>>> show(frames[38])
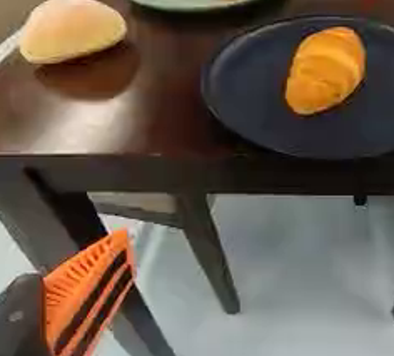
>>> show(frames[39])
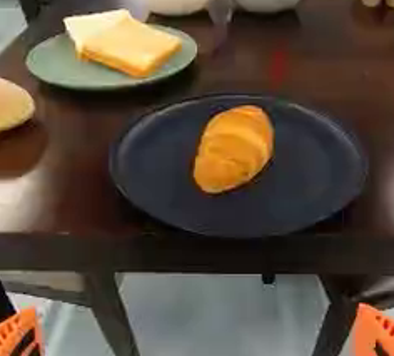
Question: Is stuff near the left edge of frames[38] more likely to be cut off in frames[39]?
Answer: Yes.

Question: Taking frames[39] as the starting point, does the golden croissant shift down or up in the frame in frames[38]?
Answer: Up.

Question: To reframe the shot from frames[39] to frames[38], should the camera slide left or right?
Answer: Left.

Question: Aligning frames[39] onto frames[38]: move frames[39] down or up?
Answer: Up.

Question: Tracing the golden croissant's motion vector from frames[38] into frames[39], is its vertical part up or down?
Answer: Down.

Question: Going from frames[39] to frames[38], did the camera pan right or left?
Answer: Left.

